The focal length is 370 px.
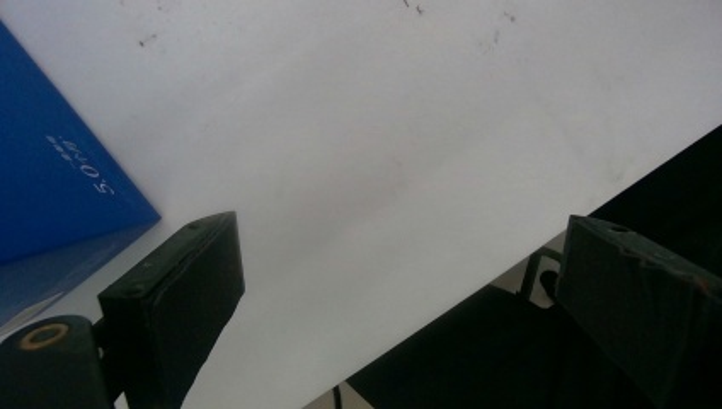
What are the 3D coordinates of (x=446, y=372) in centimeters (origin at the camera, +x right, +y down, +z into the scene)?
(7.9, 15.4, 33.8)

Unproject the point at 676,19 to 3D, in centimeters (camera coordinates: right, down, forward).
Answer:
(18.1, -10.6, 21.1)

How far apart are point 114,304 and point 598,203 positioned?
243 millimetres

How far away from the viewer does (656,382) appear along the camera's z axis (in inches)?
2.62

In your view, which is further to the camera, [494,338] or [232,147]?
[494,338]

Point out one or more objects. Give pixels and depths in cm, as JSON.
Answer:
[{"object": "box", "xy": [53, 190], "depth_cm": 14.7}]

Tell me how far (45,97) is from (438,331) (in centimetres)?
33.3

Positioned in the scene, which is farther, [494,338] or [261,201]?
[494,338]

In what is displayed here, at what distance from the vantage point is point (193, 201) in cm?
20.9

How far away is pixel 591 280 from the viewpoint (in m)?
0.083

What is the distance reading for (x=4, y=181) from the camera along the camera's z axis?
129 mm

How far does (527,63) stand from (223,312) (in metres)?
0.205

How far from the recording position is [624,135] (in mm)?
217

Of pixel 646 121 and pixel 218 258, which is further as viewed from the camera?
pixel 646 121

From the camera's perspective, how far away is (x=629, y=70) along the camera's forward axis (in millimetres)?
213

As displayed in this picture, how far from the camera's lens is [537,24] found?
0.680ft

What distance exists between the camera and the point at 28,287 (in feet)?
0.477

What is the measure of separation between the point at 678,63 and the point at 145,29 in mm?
302
